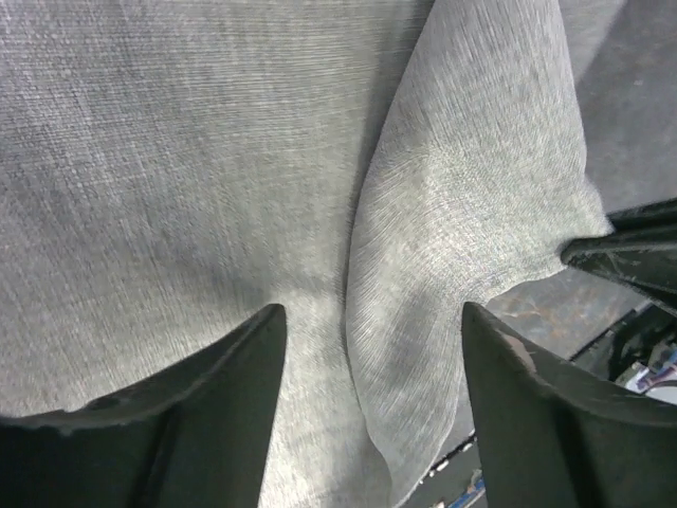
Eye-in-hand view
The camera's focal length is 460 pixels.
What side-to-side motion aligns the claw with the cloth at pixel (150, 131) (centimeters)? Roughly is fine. left 6cm
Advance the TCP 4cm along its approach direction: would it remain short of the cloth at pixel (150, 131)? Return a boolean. false
